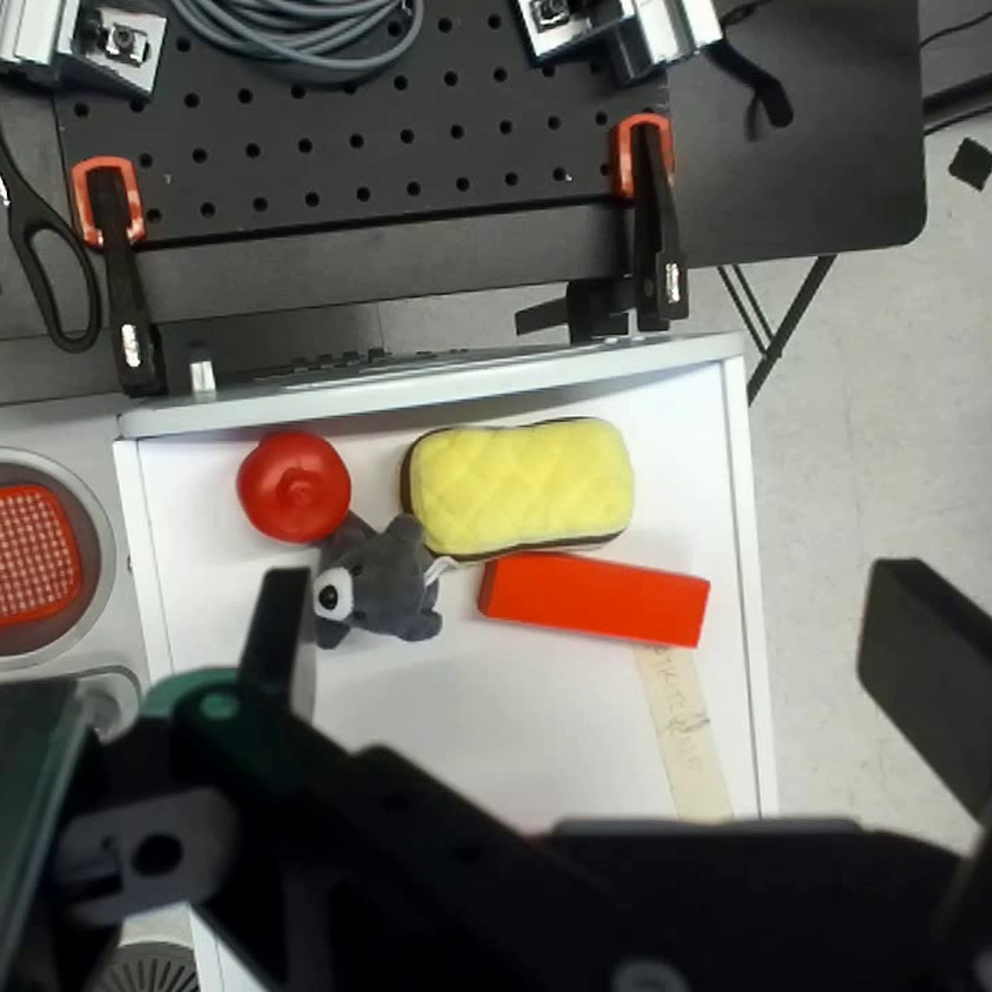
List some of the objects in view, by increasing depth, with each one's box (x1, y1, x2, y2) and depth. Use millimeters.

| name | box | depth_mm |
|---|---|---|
| red ball | [237, 431, 351, 544] | 346 |
| gray plush toy | [313, 514, 452, 649] | 352 |
| yellow sponge | [401, 419, 634, 561] | 358 |
| red rectangular block | [478, 552, 710, 648] | 403 |
| white drawer | [114, 335, 777, 831] | 422 |
| wooden ruler | [635, 648, 732, 821] | 433 |
| black orange clamp | [70, 156, 168, 398] | 461 |
| black perforated metal plate | [55, 0, 667, 247] | 484 |
| black orange clamp | [517, 113, 689, 343] | 519 |

